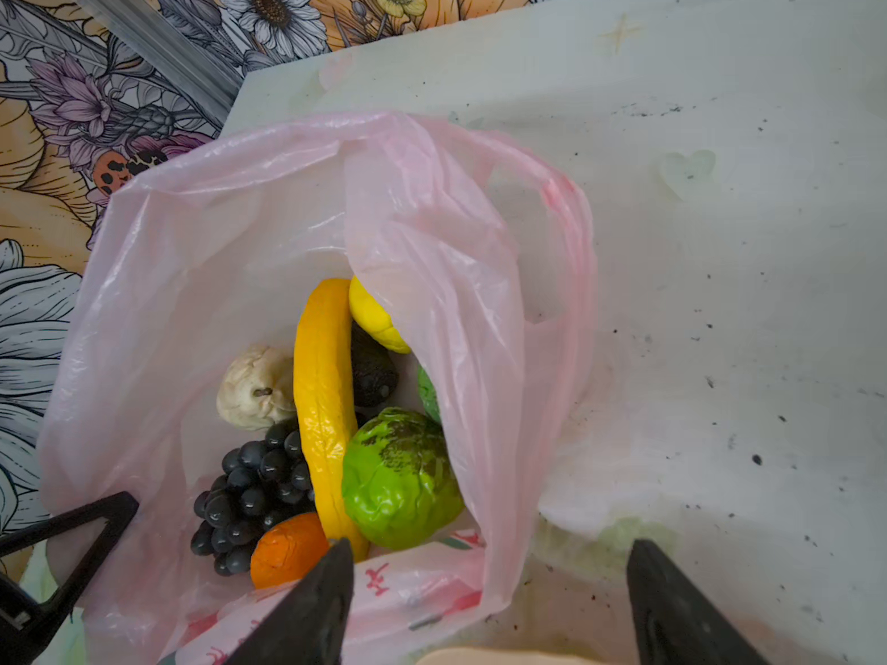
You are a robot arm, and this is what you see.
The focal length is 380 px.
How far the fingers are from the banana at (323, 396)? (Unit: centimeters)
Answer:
~16.1 centimeters
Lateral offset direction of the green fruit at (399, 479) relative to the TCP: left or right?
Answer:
Left
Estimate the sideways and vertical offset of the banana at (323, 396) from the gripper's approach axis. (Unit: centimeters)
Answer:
Left 9.5 centimeters, then down 3.7 centimeters
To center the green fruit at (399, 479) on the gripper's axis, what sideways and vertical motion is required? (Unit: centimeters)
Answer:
Left 4.4 centimeters, then down 5.6 centimeters
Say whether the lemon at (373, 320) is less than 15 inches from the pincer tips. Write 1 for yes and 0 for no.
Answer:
1
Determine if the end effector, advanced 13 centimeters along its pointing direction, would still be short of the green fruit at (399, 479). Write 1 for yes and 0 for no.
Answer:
0
